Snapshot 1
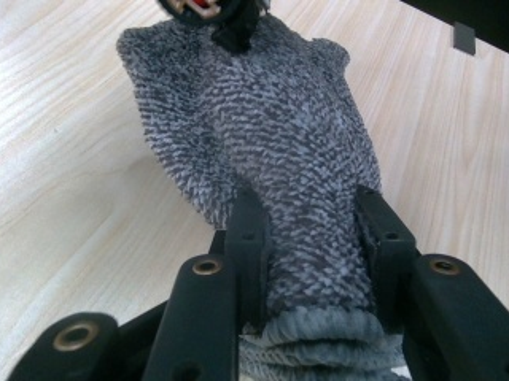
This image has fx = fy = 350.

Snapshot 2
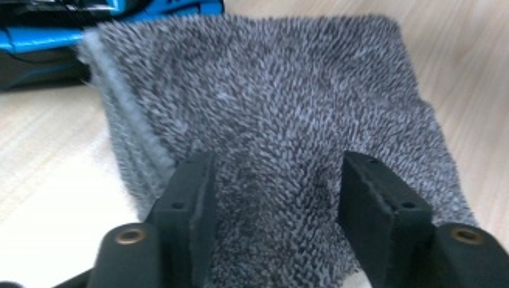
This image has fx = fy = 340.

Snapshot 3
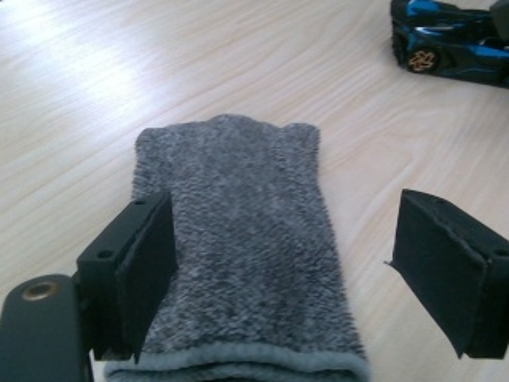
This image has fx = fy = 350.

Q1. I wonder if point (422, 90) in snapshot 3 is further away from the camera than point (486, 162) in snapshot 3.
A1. Yep

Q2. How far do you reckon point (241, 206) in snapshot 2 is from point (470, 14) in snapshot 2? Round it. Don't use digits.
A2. Nine inches

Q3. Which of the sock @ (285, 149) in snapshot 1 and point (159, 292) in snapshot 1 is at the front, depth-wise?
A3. The sock @ (285, 149) in snapshot 1

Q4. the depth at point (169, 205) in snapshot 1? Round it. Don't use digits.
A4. Six inches

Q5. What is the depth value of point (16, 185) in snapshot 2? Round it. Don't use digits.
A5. Five inches

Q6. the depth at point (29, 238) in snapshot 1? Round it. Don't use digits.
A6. Six inches

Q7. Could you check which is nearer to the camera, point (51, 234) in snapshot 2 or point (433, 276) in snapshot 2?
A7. Point (433, 276) in snapshot 2

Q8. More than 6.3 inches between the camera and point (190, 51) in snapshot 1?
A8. Nope

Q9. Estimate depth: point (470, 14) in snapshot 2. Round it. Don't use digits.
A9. Nine inches

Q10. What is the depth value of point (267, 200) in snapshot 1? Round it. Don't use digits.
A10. Four inches

